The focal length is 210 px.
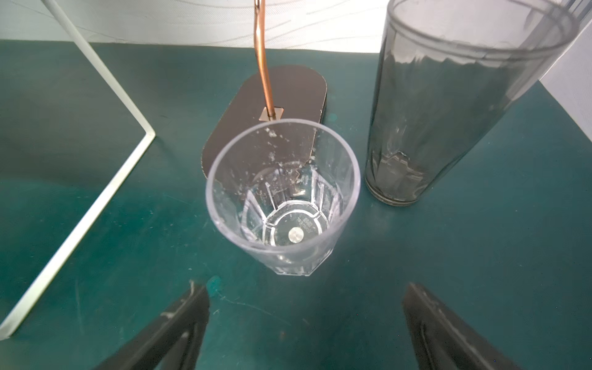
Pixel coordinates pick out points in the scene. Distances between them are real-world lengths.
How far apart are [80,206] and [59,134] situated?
141 mm

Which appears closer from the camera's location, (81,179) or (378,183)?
(378,183)

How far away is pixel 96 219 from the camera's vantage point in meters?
0.206

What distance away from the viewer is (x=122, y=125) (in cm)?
28.4

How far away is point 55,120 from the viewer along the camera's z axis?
295 millimetres

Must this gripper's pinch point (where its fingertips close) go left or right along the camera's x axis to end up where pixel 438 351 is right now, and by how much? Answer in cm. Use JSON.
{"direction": "right", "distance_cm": 4.1}

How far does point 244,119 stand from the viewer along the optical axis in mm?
252

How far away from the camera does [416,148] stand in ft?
0.491

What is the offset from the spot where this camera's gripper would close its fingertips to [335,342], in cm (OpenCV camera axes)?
(2.1, 5.5, 5.4)

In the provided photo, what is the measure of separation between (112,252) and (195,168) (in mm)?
104

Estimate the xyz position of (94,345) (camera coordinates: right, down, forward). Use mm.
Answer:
(-149, 111, 150)

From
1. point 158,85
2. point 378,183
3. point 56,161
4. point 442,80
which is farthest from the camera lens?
point 158,85

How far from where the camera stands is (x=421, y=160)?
0.155 meters

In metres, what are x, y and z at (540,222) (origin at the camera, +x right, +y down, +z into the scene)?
(0.226, 0.035, 0.193)

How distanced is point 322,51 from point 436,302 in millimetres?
411

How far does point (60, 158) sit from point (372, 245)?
0.373 m

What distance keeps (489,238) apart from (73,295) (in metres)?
0.358

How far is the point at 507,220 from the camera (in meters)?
0.195

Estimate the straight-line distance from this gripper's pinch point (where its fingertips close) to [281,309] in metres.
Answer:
0.079

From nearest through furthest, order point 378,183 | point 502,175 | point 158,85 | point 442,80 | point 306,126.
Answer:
point 442,80 < point 306,126 < point 378,183 < point 502,175 < point 158,85

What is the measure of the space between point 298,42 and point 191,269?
39.5cm

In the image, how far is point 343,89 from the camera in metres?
0.314

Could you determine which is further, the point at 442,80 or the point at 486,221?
the point at 486,221

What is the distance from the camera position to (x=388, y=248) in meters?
0.183

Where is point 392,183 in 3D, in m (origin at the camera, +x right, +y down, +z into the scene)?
(0.083, 0.001, 0.184)

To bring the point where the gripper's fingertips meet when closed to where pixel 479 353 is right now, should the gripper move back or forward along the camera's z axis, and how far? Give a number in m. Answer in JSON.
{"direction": "back", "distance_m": 0.042}
